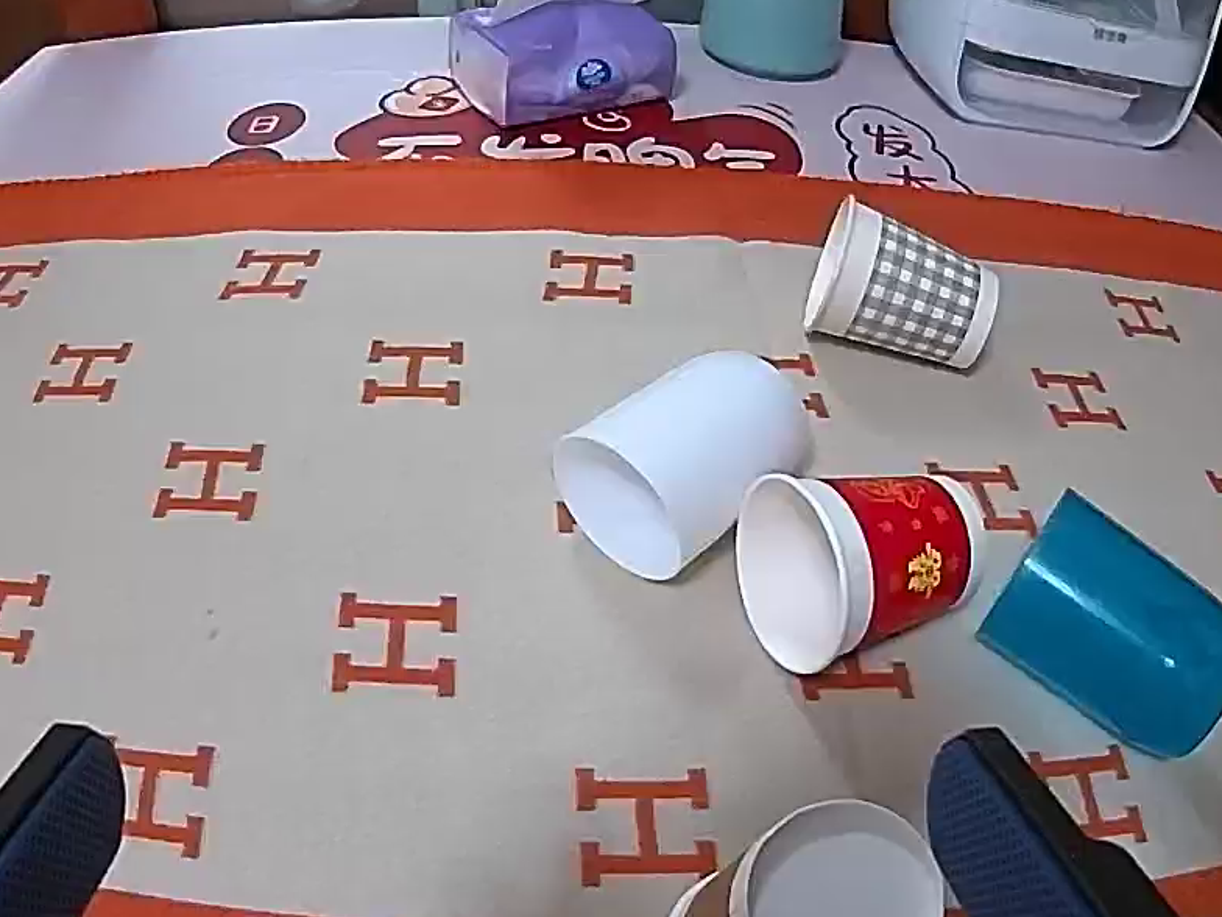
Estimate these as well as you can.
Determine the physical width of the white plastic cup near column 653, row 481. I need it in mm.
It measures about 61 millimetres.
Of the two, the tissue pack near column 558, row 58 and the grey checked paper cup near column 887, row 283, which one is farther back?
The tissue pack is further.
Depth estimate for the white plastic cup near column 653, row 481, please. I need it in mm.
About 333 millimetres from the camera.
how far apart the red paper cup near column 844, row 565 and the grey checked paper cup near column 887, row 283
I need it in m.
Close to 0.183 metres.
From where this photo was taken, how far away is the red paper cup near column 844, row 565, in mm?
296 millimetres or so.
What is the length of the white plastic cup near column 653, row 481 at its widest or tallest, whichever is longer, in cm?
I make the white plastic cup near column 653, row 481 about 10.2 centimetres.
